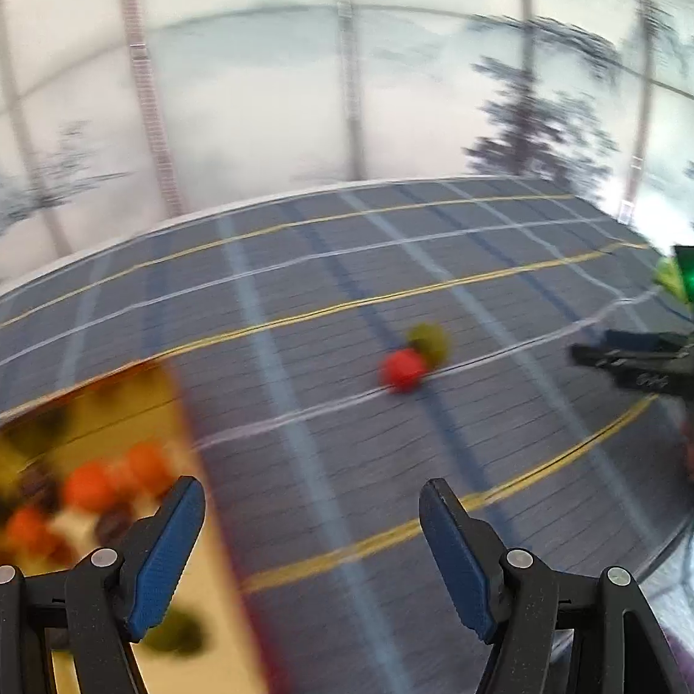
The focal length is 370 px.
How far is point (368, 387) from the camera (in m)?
0.28
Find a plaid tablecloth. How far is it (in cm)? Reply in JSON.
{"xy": [309, 458], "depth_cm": 24.3}
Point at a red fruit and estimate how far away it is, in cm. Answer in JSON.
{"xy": [403, 370], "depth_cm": 25.8}
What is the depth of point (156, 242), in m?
0.52
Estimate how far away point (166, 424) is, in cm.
27.0
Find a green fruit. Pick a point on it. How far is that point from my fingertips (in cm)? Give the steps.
Where the fingertips would meet: pixel (309, 479), depth ≈ 13.1 cm
Green fruit: pixel (427, 342), depth ≈ 26.6 cm
Forward = object depth − fingertip depth = 26.6 − 13.1 = 13.5 cm
Right of the fingertips ≈ 8.8 cm
Down from the fingertips ≈ -6.4 cm
Straight-line distance = √(forward² + right² + down²) = √(13.5² + 8.8² + (-6.4)²) = 17.3 cm
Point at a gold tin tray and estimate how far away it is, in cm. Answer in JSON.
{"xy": [211, 579], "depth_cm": 19.1}
